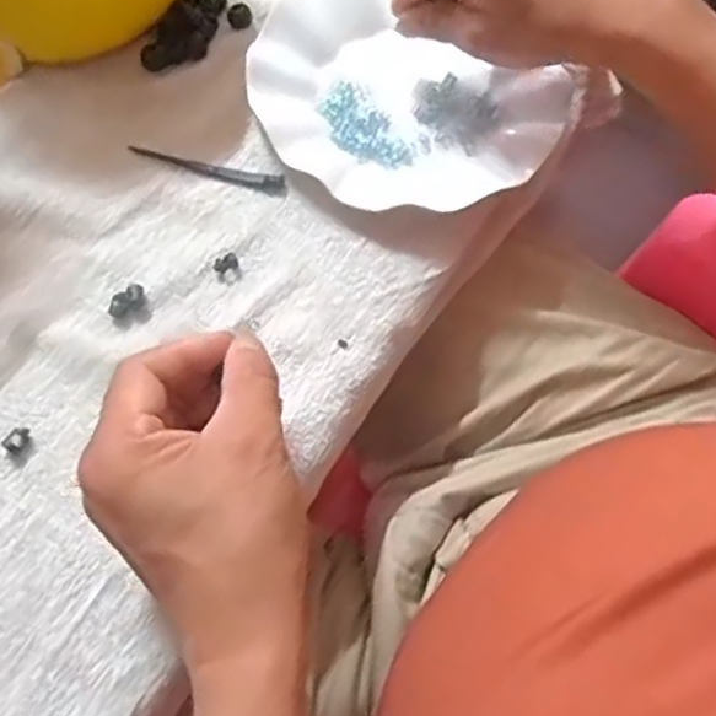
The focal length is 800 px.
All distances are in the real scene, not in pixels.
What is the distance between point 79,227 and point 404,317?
18.1 cm

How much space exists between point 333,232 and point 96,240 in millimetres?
127

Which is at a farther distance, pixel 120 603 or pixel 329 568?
pixel 329 568

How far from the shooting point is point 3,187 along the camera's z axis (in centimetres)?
42.5

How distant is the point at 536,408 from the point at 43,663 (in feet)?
0.903

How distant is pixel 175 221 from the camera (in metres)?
0.430

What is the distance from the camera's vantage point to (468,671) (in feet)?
1.051

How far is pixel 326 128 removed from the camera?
0.454 m

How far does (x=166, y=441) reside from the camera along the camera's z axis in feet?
0.979

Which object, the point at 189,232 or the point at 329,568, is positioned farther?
the point at 329,568

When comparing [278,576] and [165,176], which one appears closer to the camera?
[278,576]

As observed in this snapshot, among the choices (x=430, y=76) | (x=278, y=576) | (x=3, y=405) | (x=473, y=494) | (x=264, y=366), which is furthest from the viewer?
(x=430, y=76)

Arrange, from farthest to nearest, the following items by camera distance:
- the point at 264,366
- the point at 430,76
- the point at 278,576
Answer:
the point at 430,76 > the point at 264,366 > the point at 278,576

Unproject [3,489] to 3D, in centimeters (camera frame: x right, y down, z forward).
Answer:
(-16.2, 5.9, 37.1)

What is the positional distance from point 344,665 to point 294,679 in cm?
15.5

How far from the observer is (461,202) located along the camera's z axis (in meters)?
0.426

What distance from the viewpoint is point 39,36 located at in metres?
0.428

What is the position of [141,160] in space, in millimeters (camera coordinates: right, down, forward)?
(-123, -113, 443)

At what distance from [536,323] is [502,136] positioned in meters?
0.110

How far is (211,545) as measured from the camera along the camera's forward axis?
11.12 inches

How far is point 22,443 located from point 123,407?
0.103m

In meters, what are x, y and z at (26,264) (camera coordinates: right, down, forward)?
(-0.174, -0.049, 0.412)

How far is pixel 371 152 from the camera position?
45.0cm
